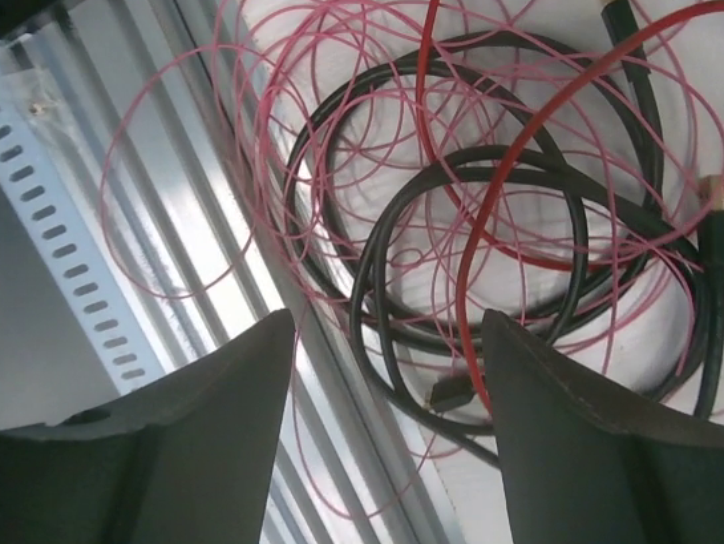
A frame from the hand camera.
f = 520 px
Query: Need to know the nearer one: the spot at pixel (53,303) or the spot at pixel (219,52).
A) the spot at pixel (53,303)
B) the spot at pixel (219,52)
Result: B
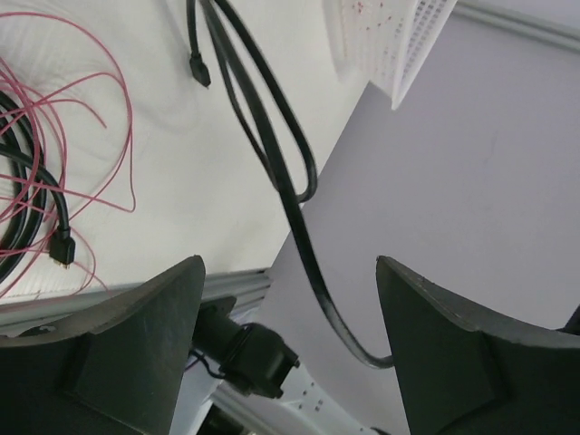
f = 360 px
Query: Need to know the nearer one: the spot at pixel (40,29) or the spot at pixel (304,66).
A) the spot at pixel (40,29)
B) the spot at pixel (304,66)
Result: A
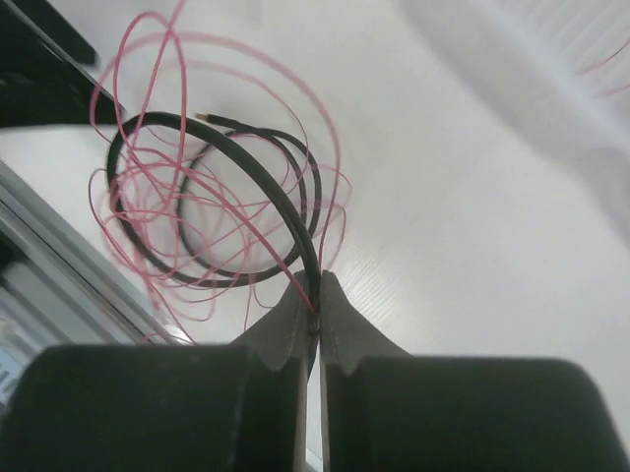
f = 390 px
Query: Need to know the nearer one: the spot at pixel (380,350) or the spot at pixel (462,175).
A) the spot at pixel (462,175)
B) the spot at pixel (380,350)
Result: B
